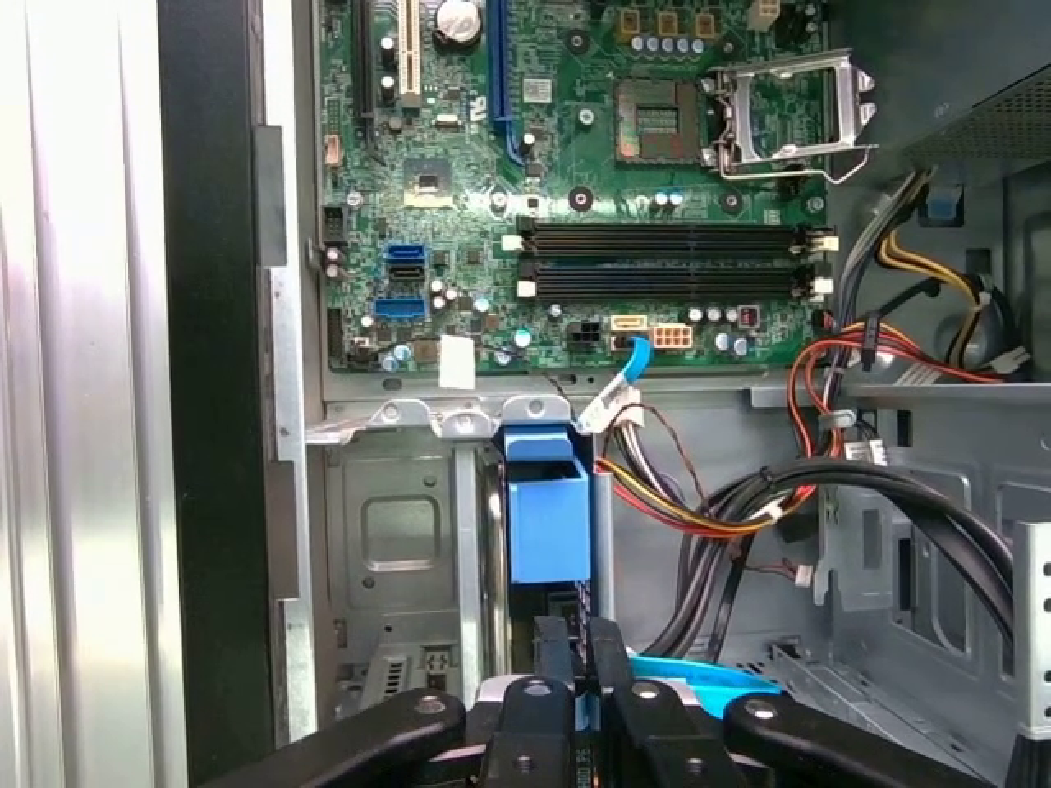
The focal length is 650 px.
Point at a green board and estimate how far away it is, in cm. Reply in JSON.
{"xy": [378, 201], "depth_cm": 30.2}
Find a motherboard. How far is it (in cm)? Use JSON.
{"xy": [531, 197], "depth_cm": 30.9}
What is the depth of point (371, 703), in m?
0.26
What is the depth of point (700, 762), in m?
0.09
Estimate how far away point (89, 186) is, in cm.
30.4
